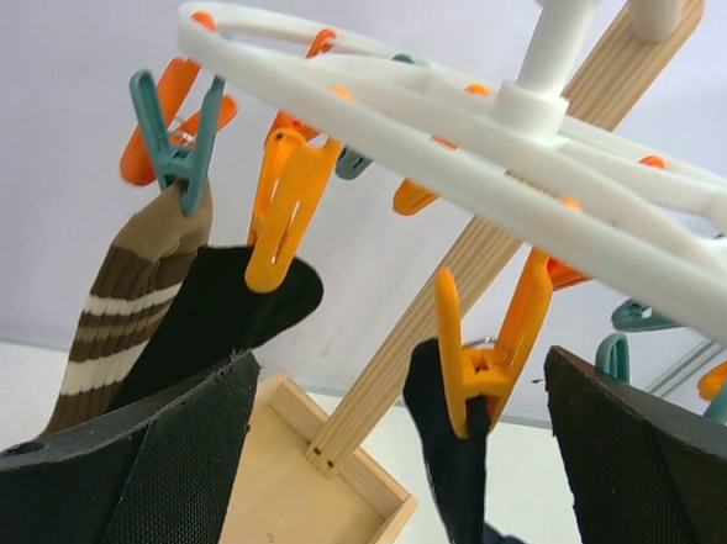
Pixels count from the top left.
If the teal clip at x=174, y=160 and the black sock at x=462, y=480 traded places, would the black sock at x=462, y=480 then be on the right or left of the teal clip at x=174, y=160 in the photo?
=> Left.
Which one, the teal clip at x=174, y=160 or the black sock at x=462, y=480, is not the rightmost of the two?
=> The teal clip.
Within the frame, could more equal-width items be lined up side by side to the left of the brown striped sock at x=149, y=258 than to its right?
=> No.
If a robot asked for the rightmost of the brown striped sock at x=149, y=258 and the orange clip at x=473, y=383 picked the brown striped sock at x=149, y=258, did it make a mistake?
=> Yes.
